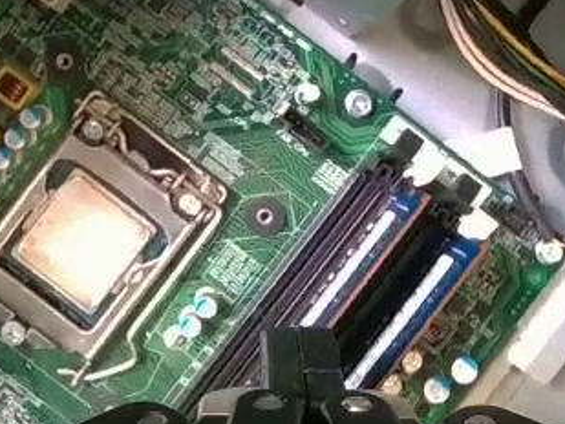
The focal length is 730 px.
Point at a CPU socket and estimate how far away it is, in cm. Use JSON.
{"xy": [117, 212], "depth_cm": 21.0}
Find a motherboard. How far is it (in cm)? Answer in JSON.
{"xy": [37, 176], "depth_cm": 21.1}
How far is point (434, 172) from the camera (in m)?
0.197
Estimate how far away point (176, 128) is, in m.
0.215
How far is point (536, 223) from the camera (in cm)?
21.3
